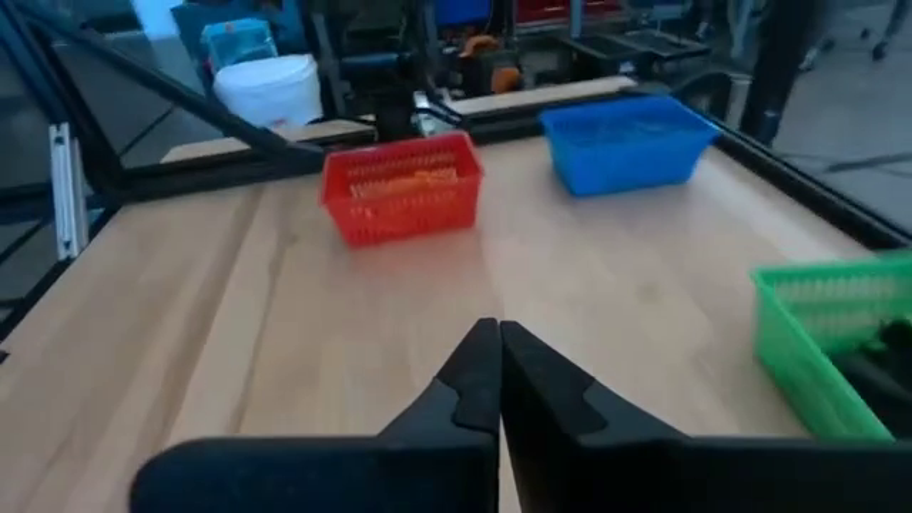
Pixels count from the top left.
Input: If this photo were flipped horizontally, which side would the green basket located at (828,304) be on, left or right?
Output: left
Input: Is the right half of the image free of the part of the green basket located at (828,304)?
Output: no
